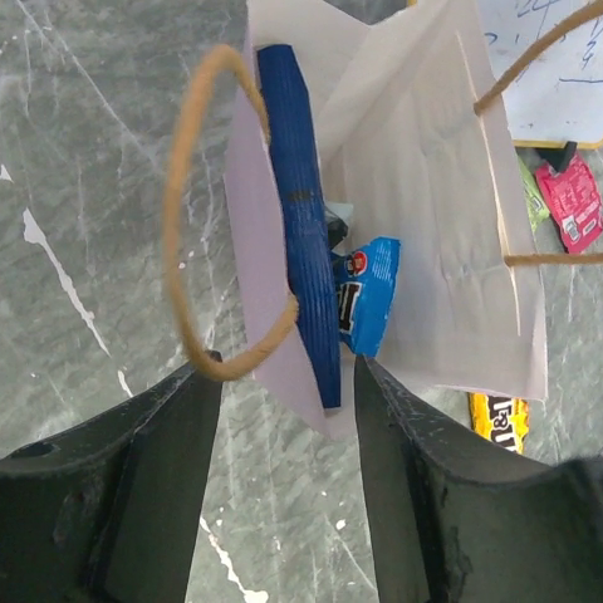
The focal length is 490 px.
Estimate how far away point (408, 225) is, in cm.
23.8
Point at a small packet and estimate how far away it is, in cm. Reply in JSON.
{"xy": [499, 417], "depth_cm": 42.7}
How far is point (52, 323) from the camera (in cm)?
29.7
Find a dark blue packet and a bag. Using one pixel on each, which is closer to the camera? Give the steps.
Dark blue packet: pixel (284, 91), depth ≈ 18.4 cm
Bag: pixel (415, 147), depth ≈ 23.0 cm
Depths: 18.4 < 23.0
Closer: dark blue packet
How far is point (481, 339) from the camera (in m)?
0.208
